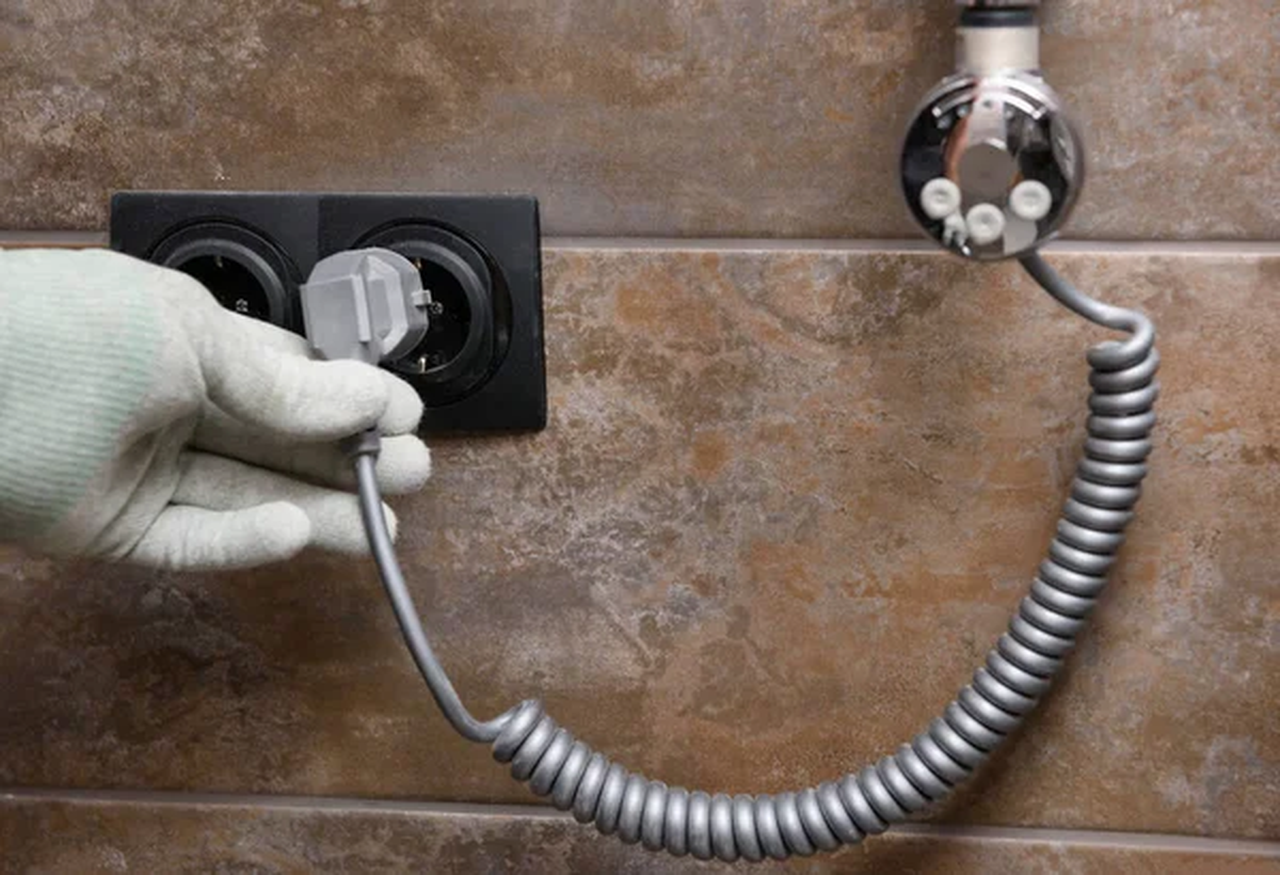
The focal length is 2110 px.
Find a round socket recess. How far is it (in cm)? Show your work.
Location: (451, 312)
Edge pixels: (429, 225), (466, 395)
Size in pixels = √((466 − 429)² + (395 − 225)²) = 174 px
Actual size ≈ 6.1 cm
Depth = focal length × actual size ÷ size in pixels = 2110 × 6.1 ÷ 174 = 74.0 cm
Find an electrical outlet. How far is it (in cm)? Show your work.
Location: (414, 227)
Edge pixels: (116, 197), (538, 333)
Size in pixels = √((538 − 116)² + (333 − 197)²) = 443 px
Actual size ≈ 15.5 cm
Depth = focal length × actual size ÷ size in pixels = 2110 × 15.5 ÷ 443 = 73.8 cm
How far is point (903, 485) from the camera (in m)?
0.74
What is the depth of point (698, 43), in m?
0.71
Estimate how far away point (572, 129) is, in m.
0.73
